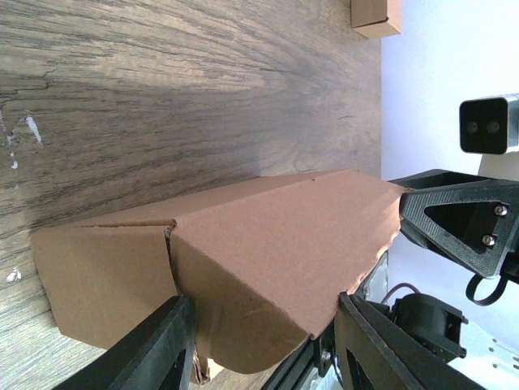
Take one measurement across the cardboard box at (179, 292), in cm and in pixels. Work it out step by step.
True span ≈ 15.4 cm
Edge pixels: (56, 322), (389, 244)
Apparent span = √((389 - 56)² + (322 - 244)²) = 342 px
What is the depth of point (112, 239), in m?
0.106
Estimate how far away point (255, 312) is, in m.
0.082
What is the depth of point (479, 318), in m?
0.683
